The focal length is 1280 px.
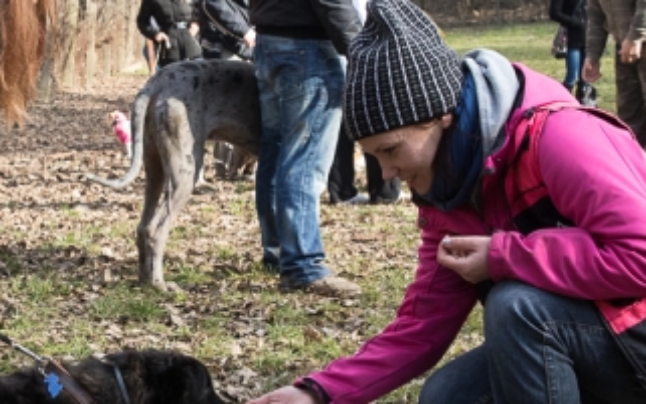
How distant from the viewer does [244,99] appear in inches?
316

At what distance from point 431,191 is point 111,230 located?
6.45 metres

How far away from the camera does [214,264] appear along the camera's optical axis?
848cm

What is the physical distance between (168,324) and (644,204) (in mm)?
4083

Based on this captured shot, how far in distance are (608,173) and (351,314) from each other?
3929 millimetres

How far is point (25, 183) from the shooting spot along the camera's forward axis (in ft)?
40.3

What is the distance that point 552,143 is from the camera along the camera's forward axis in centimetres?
335

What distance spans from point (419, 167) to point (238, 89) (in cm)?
463

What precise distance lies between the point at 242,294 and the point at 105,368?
11.8 ft

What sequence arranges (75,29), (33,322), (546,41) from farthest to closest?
(546,41) → (75,29) → (33,322)

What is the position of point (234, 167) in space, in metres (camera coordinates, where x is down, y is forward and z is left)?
(-0.33, 12.34, 0.85)

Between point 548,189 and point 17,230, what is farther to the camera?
point 17,230

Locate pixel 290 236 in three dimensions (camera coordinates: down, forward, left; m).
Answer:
(0.20, 7.62, 0.19)

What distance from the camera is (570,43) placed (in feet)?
58.1

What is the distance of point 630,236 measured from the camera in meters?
3.25

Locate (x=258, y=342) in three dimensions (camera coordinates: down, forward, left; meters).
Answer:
(0.72, 6.58, 0.33)

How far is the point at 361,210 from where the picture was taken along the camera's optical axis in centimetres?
1050

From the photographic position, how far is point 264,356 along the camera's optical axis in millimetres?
6302

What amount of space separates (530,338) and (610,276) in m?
0.29

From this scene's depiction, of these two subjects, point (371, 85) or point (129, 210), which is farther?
point (129, 210)

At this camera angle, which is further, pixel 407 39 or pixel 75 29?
pixel 75 29

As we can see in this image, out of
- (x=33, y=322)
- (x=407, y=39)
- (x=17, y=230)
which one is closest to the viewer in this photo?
(x=407, y=39)

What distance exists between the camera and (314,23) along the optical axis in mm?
7622
